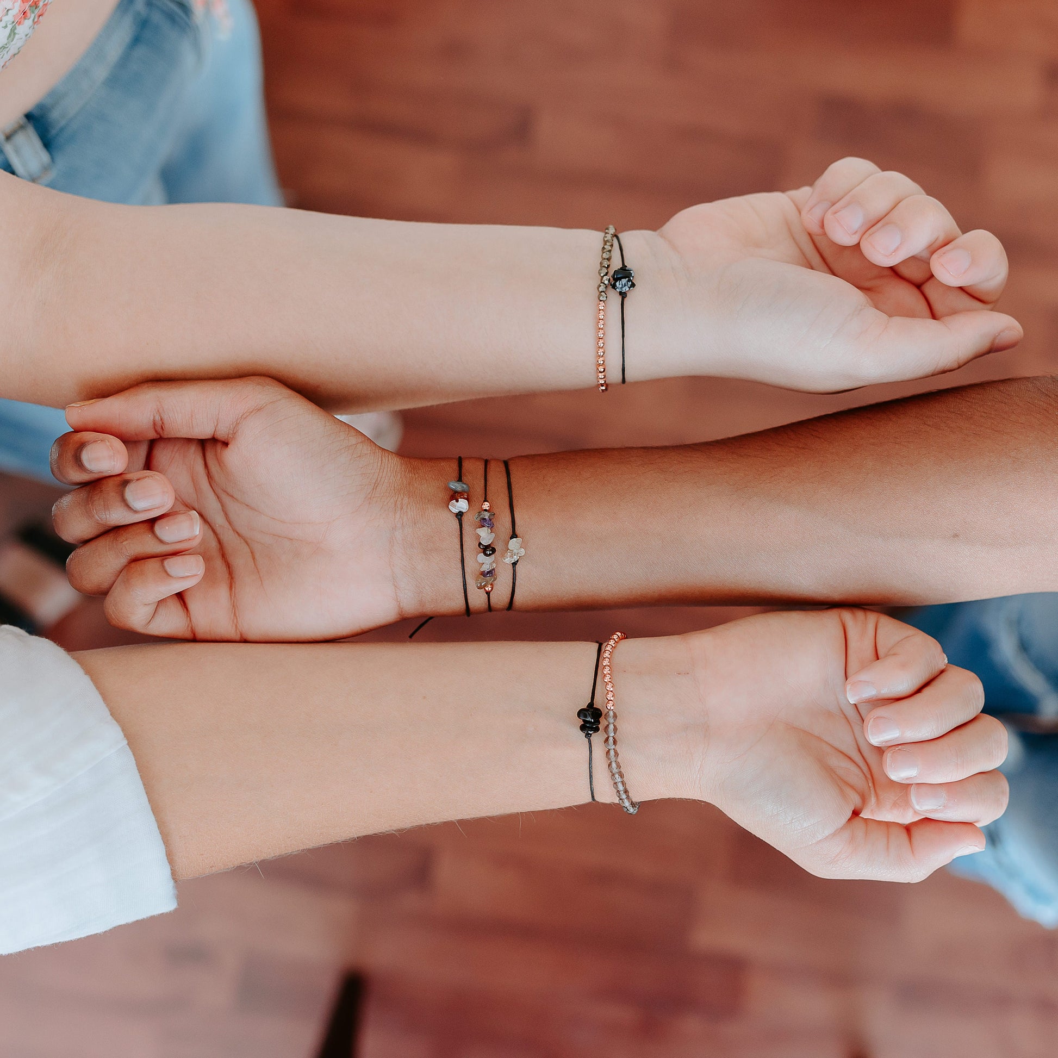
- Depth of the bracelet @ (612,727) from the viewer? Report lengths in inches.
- 16 inches.
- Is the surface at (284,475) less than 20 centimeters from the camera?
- No.
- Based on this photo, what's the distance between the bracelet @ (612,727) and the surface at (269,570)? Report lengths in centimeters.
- 13 centimeters.
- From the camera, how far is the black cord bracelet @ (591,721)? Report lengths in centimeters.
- 40 centimeters.
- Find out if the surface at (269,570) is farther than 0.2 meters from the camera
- Yes.
